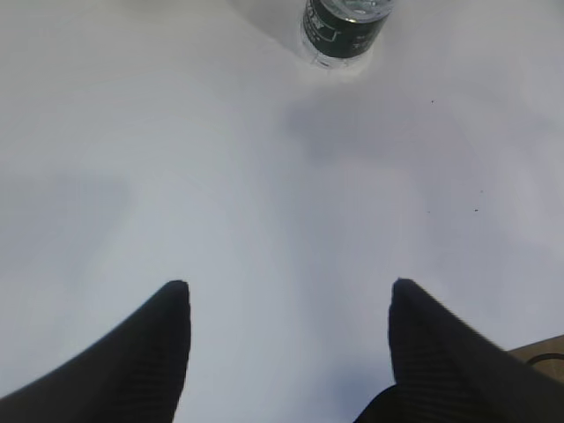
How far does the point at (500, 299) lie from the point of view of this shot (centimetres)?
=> 36.2 cm.
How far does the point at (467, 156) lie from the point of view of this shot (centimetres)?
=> 37.4 cm.
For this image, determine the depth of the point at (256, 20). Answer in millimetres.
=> 369 mm.
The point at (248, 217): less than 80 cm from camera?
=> Yes.
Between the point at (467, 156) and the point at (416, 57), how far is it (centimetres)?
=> 9.6 cm.
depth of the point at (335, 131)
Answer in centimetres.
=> 36.4 cm.
